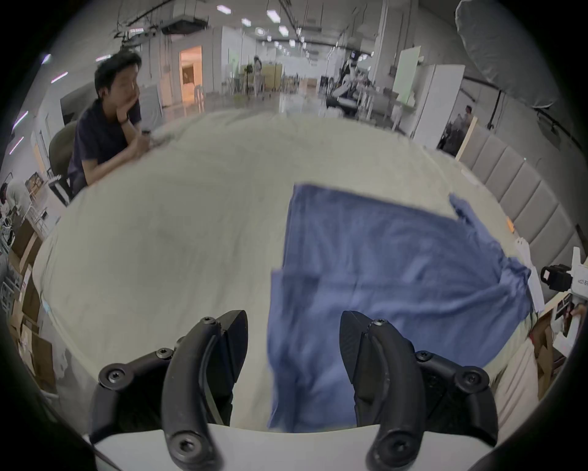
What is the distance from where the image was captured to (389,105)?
3427mm

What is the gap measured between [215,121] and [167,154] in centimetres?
35.3

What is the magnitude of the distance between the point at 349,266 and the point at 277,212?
13.5cm

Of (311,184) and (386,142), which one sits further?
(386,142)

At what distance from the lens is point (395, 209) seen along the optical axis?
309mm

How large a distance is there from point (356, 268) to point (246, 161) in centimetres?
32.5

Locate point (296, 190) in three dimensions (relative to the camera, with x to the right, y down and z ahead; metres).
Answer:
(0.005, -0.083, 0.310)

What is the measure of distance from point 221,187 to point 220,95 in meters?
6.665

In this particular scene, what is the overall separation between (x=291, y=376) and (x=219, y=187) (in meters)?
0.315

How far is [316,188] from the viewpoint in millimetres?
319

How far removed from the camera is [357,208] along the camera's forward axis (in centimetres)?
29.5

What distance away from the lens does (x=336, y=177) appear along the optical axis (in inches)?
14.00

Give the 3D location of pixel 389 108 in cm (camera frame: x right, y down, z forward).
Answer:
(266.4, -356.6, 352.7)

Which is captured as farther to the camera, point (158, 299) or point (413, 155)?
point (413, 155)

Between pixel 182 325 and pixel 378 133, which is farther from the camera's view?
pixel 378 133

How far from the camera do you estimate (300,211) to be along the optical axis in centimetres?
27.5

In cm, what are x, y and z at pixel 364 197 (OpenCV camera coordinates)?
(13.7, -7.5, 31.9)

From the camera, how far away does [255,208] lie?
271 millimetres

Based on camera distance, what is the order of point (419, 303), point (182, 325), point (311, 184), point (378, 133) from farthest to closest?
1. point (378, 133)
2. point (311, 184)
3. point (419, 303)
4. point (182, 325)

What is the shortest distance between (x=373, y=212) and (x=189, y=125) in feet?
2.720

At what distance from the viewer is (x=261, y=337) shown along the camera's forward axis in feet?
0.524

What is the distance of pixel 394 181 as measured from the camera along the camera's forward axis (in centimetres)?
38.6

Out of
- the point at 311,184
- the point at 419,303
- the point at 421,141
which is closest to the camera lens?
the point at 419,303
